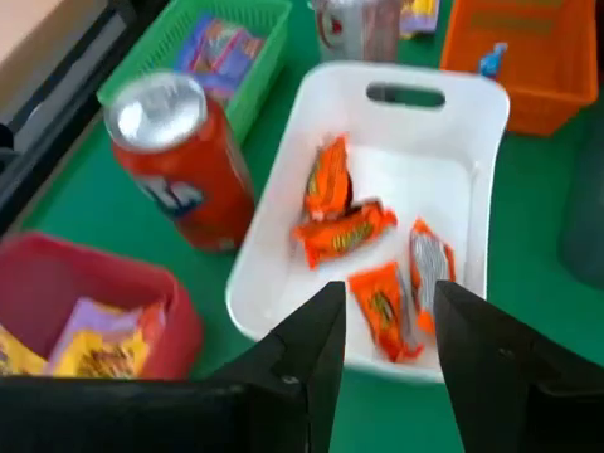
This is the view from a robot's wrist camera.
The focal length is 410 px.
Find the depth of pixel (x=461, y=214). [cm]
30 centimeters
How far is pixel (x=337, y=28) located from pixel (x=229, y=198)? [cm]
15 centimeters
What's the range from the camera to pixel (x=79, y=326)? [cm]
29 centimeters
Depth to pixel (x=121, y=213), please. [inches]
14 inches
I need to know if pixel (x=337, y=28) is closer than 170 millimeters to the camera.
no
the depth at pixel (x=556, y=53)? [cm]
36 centimeters
